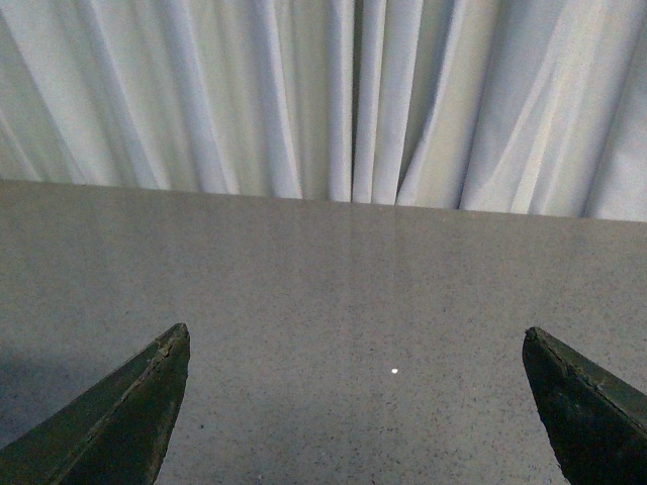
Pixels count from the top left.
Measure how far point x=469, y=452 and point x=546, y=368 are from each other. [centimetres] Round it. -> 27 centimetres
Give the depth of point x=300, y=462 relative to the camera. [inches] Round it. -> 12 inches
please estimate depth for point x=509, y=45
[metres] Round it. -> 0.49 metres
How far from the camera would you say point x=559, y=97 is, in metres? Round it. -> 0.51 metres
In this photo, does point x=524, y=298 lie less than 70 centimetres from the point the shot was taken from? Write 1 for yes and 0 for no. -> 1
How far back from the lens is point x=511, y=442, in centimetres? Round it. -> 32 centimetres
